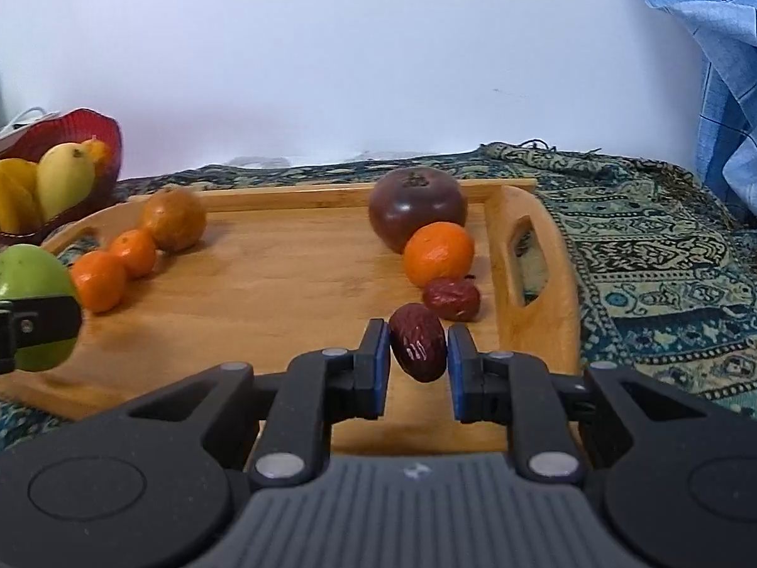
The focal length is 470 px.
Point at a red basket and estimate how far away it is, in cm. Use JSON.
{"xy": [83, 124], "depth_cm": 49.7}
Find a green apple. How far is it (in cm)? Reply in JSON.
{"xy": [24, 269], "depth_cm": 15.6}
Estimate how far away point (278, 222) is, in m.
0.361
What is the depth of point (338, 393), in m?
0.093
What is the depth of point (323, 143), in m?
0.628
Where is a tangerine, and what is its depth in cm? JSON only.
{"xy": [440, 250], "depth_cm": 25.0}
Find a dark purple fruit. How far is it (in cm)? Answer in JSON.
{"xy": [412, 199], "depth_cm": 28.8}
